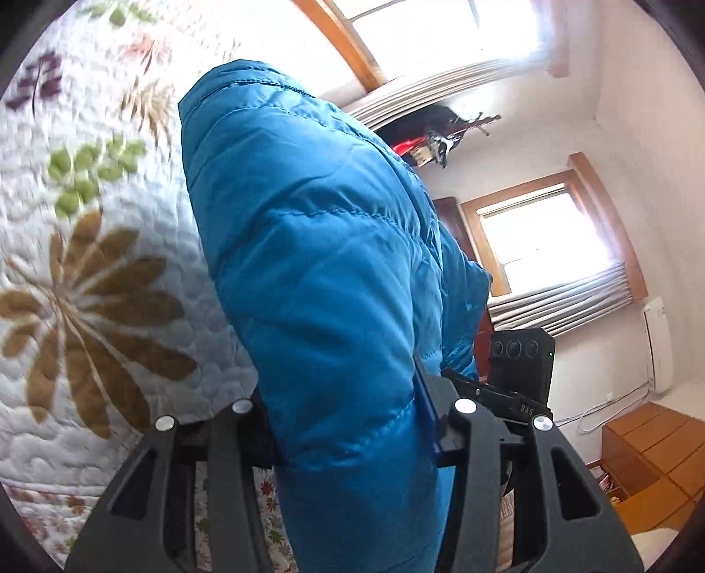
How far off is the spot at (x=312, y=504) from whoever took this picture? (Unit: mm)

Approximately 67 mm.

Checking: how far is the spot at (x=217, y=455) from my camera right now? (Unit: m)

Approximately 0.055 m.

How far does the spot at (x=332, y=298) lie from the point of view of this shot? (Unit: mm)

Approximately 76 mm.

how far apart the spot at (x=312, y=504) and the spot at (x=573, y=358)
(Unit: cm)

Approximately 257.2 cm.

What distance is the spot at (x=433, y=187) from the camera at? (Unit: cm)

Approximately 255.9 cm.

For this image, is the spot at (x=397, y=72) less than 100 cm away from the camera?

No.

